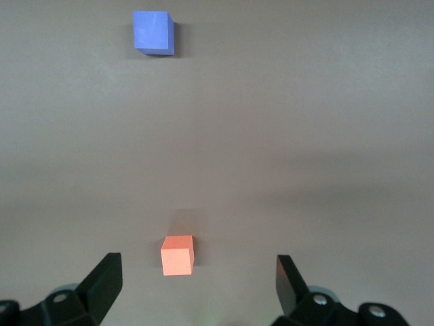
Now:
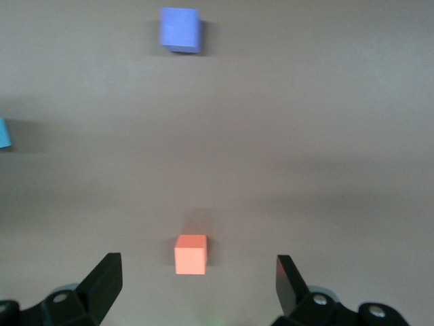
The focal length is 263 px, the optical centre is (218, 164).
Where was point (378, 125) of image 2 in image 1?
[355, 119]
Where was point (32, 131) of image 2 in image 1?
[12, 140]
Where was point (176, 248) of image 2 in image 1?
[163, 250]
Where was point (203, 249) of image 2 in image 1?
[189, 250]
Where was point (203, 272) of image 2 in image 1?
[190, 272]
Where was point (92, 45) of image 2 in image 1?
[67, 51]
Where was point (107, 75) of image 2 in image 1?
[84, 80]
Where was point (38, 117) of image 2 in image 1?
[17, 126]
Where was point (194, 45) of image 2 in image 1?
[168, 47]
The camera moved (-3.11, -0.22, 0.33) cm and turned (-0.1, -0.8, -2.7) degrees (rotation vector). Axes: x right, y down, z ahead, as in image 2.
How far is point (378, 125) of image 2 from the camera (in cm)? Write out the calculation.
Match in image 1: (355, 119)
Lens distortion: small
Corrected for the turn = (355, 119) rotated by (0.1, 0.8, 2.7) degrees = (362, 125)
Disparity in x = 362 - 378 = -16 px
Pixels from centre = 362 - 218 = 144 px
Depth = (focal length * move right - pixels from centre * move ahead) / disparity = (263 * (-3.11) - 144 * 0.33) / (-16) = (-817.93 - 47.52) / (-16) = -865.45 / (-16) = 54.1 cm
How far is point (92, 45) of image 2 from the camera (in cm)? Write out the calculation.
Match in image 1: (67, 51)
Lens distortion: small
Corrected for the turn = (67, 51) rotated by (0.1, 0.8, 2.7) degrees = (77, 44)
Disparity in x = 77 - 92 = -15 px
Pixels from centre = 77 - 218 = -141 px
Depth = (focal length * move right - pixels from centre * move ahead) / disparity = (263 * (-3.11) - (-141) * 0.33) / (-15) = (-817.93 - (-46.53)) / (-15) = -771.4 / (-15) = 51.4 cm
